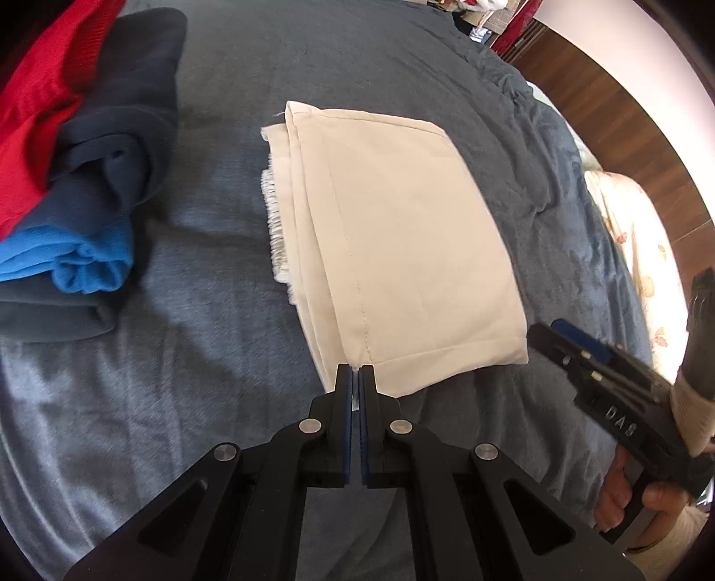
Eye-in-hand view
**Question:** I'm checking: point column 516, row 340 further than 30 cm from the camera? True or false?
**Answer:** False

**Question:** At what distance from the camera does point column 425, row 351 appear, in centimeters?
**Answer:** Roughly 15.3 cm

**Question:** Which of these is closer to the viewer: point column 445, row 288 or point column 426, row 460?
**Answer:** Point column 426, row 460

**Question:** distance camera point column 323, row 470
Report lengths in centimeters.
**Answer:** Roughly 6.3 cm

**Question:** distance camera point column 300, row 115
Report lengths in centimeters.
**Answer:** Roughly 17.6 cm

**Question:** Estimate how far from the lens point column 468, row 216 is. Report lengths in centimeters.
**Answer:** Roughly 21.2 cm

